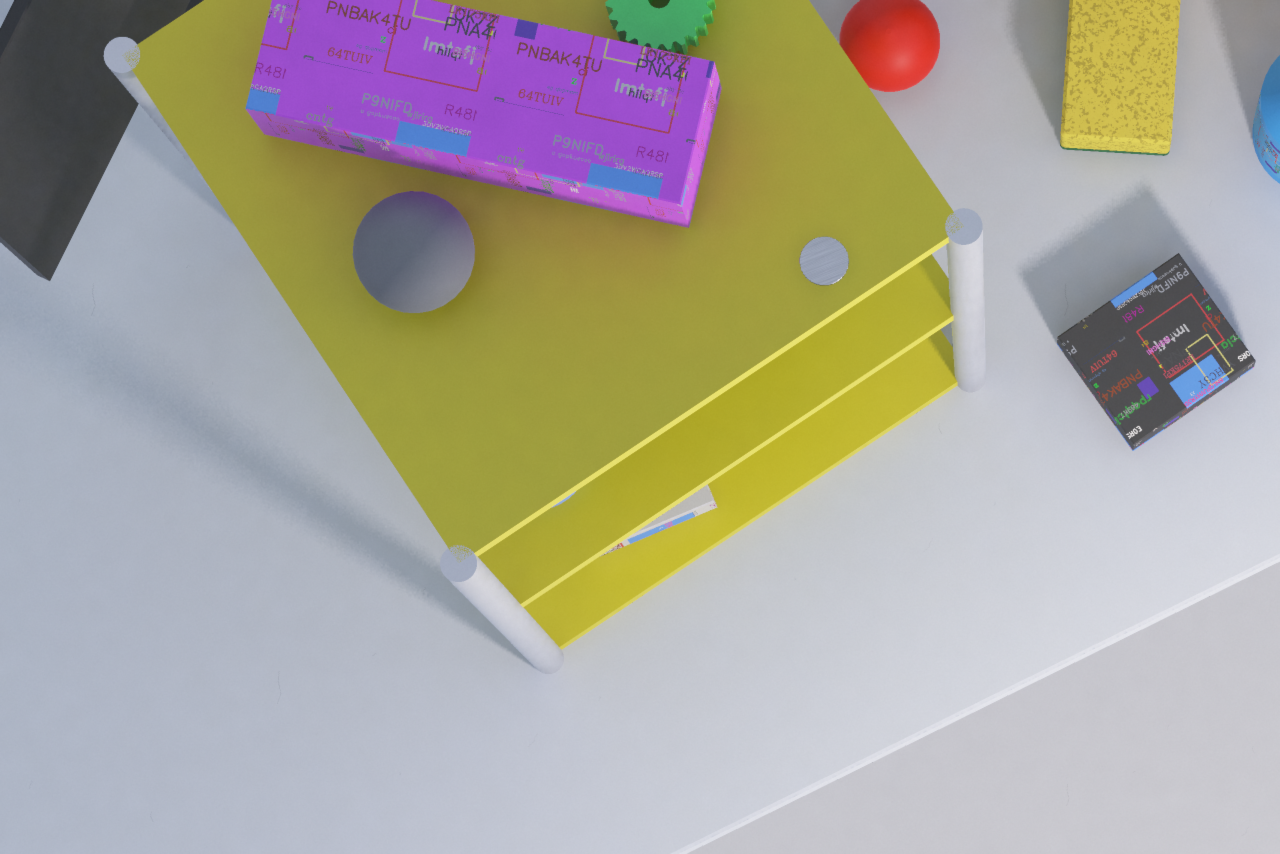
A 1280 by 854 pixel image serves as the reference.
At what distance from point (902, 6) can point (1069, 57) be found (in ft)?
0.319

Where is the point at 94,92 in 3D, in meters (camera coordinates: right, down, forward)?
(-0.287, -0.176, 2.934)

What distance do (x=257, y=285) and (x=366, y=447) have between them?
0.112 metres

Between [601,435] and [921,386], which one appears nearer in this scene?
[601,435]

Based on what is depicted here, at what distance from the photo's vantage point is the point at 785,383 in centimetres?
286.3

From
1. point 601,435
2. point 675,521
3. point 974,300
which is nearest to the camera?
point 601,435

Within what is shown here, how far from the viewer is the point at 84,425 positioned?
315.7 centimetres

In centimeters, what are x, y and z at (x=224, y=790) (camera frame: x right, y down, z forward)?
(-23.3, 20.4, 312.6)

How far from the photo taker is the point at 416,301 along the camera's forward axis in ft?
8.476

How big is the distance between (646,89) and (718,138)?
75 millimetres

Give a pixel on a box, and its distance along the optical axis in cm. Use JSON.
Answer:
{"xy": [1155, 352], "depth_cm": 309.3}

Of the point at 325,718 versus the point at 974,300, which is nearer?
the point at 974,300

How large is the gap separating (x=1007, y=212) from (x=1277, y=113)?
0.186 m

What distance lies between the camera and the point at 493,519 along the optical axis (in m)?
2.610

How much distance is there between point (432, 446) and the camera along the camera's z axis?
2.616 metres

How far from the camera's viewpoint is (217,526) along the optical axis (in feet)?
10.318

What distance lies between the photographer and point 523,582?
9.381 feet

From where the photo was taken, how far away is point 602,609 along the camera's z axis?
310.9 cm
